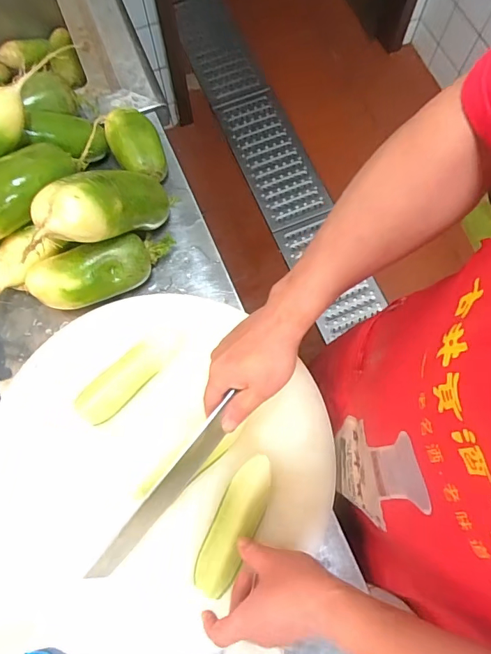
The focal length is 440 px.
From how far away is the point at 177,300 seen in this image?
0.61 meters

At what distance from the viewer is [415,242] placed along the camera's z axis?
377mm

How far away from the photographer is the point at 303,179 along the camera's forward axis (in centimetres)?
160.0

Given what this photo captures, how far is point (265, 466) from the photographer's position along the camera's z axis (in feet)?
1.67

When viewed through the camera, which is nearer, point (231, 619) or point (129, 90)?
point (231, 619)

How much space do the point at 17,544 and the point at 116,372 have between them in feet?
0.82

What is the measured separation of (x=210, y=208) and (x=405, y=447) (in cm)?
133.7

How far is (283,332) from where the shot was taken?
0.41 m

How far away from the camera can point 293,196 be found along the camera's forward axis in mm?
1577

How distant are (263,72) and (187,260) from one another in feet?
4.46

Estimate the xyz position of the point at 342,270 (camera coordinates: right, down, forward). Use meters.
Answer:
(0.085, -0.049, 0.386)

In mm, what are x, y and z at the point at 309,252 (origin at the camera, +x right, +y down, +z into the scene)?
(58, -67, 400)

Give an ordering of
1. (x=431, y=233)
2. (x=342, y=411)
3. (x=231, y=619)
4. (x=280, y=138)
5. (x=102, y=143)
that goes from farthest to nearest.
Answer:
(x=280, y=138) → (x=102, y=143) → (x=342, y=411) → (x=231, y=619) → (x=431, y=233)

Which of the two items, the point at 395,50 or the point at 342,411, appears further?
the point at 395,50

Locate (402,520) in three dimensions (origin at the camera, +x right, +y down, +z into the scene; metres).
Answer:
(0.130, 0.160, 0.365)

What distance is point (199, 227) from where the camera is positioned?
682mm

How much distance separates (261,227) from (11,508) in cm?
120.1

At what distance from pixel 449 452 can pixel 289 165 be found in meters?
1.50

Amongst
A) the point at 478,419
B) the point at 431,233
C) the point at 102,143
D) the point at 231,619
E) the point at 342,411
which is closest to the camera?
the point at 478,419

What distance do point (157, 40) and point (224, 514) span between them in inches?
58.10

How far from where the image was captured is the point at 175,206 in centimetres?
68.9

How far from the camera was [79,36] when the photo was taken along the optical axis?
0.84m

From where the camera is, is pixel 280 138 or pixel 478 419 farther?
pixel 280 138
